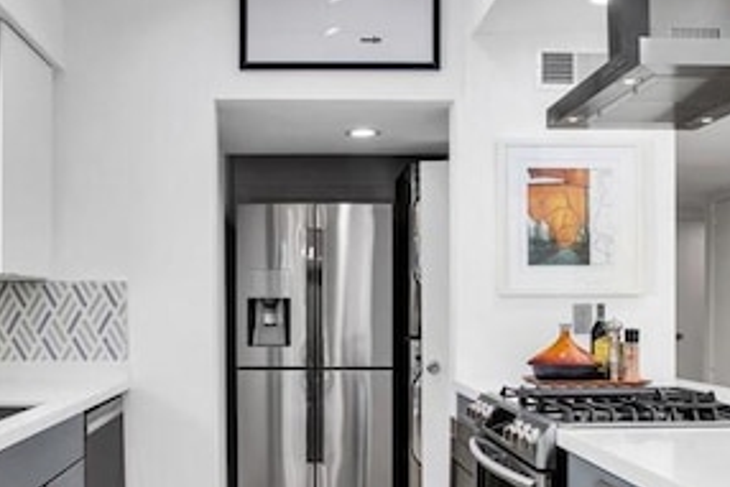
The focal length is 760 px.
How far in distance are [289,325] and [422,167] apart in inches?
45.2

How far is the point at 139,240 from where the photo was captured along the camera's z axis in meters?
3.26

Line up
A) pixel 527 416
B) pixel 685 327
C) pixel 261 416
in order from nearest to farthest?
pixel 527 416, pixel 261 416, pixel 685 327

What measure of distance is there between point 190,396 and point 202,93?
52.3 inches

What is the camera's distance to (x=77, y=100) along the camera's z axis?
3.29 m

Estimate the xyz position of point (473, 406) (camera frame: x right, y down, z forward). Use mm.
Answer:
(384, 598, 2759)

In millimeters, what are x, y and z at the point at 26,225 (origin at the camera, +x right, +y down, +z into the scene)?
(-1324, -68, 2873)

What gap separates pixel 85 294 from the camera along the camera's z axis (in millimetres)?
3218

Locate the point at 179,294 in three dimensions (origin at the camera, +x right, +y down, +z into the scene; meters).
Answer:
(-0.82, 0.23, 3.26)

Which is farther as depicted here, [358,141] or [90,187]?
[358,141]

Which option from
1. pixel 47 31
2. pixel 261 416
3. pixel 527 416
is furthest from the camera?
pixel 261 416

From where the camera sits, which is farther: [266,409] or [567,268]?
[266,409]

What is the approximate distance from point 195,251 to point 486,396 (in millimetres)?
1445

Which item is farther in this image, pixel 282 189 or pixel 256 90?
pixel 282 189

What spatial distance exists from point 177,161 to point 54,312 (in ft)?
2.79

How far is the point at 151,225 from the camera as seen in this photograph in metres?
3.27

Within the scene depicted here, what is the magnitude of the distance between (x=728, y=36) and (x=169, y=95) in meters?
2.13

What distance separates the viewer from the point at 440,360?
4.14 m

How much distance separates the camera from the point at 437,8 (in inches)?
136

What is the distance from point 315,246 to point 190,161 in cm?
120

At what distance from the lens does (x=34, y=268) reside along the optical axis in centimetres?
295

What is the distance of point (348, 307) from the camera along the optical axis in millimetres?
4363

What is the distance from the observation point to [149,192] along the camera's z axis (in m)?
3.28
